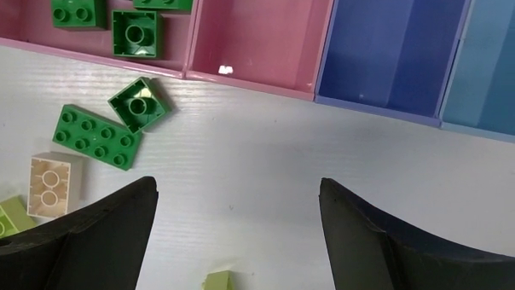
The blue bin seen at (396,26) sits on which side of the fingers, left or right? Right.
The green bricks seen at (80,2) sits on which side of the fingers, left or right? Left.
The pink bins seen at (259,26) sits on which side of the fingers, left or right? Right.
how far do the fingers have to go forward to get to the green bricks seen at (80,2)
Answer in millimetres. About 143 millimetres.
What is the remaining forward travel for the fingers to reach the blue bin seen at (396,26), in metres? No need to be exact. About 0.15 metres.
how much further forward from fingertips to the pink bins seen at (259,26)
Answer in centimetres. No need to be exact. About 15 centimetres.
